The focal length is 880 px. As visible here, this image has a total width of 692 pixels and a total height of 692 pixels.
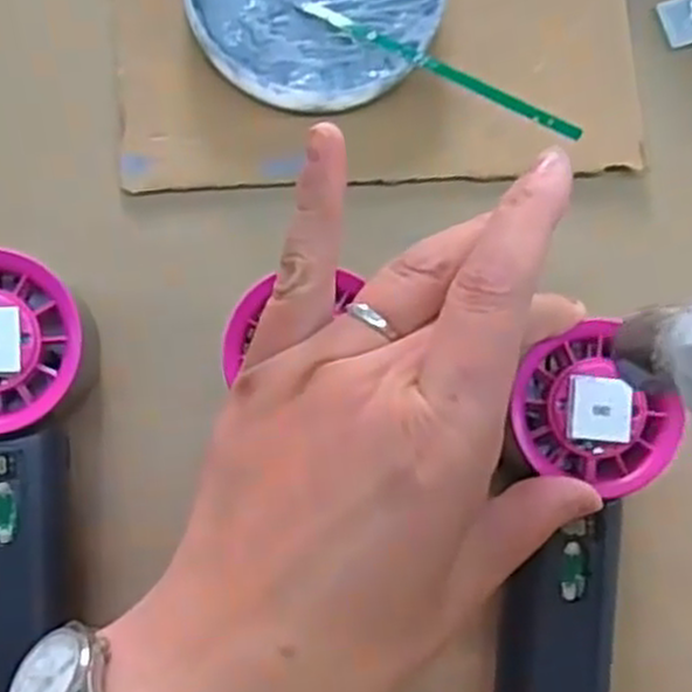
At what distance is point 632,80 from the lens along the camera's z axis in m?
0.363

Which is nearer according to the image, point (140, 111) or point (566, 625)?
point (566, 625)

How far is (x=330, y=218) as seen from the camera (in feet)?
0.800

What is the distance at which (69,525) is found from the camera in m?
0.295

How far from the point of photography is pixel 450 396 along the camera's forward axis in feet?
0.704

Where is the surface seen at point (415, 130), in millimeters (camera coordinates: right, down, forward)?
(27, -85, 349)

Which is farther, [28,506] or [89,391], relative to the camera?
[89,391]

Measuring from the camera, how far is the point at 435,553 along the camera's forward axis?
21.6 centimetres

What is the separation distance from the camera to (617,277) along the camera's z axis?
34.9cm

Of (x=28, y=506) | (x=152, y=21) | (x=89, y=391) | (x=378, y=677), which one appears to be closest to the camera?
(x=378, y=677)

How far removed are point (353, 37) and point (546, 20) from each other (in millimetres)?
85

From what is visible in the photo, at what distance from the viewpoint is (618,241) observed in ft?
1.157

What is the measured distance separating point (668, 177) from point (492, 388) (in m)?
0.185

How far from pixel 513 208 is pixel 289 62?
0.145 m

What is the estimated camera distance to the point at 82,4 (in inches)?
13.56

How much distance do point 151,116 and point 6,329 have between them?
0.376ft

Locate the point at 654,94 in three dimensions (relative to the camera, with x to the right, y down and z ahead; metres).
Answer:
(0.124, -0.102, 0.363)

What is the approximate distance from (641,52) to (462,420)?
0.227 meters

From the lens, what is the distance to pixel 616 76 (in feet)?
1.193

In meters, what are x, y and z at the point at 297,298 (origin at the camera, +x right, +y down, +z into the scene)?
(-0.014, -0.013, 0.243)

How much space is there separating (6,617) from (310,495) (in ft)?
0.410

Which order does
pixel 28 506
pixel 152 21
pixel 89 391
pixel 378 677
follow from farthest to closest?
pixel 152 21 > pixel 89 391 > pixel 28 506 > pixel 378 677

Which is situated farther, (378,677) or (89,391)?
(89,391)
